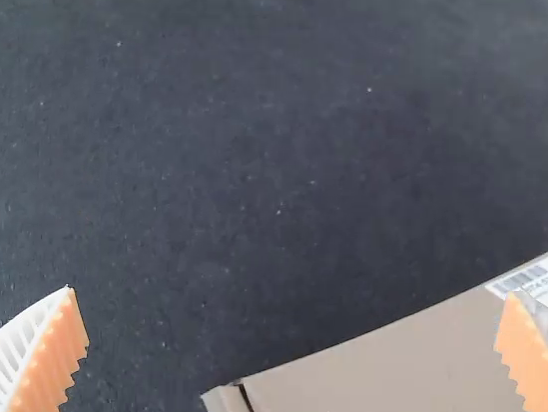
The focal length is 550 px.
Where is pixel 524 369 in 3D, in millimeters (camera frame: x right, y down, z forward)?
(56, 36, 107)

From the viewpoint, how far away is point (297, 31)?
0.34 metres

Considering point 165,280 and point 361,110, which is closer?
point 165,280

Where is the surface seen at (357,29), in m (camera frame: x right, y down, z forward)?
(0.055, -0.118, 0.350)

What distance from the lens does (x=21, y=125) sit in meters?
0.27

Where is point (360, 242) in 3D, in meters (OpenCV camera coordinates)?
(0.044, 0.019, 0.281)

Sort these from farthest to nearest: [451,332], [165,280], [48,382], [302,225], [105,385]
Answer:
[302,225]
[165,280]
[105,385]
[451,332]
[48,382]

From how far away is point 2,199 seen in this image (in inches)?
9.84

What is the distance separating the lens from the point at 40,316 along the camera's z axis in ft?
0.37

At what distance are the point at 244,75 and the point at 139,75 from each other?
61 mm

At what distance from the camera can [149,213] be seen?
0.26 m

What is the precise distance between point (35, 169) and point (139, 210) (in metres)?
0.06

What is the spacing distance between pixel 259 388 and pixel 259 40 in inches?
9.17

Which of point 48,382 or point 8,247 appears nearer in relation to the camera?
point 48,382

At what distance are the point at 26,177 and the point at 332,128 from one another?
0.564 ft

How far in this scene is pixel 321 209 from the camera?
0.28 metres

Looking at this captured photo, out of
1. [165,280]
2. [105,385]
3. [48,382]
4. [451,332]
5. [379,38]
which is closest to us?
[48,382]

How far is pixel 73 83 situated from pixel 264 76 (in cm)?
11.2

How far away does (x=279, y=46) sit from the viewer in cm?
32.9

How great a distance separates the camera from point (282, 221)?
0.28 m

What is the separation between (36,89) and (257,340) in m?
0.18

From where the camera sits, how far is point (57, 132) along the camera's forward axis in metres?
0.27

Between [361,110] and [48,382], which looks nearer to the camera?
[48,382]
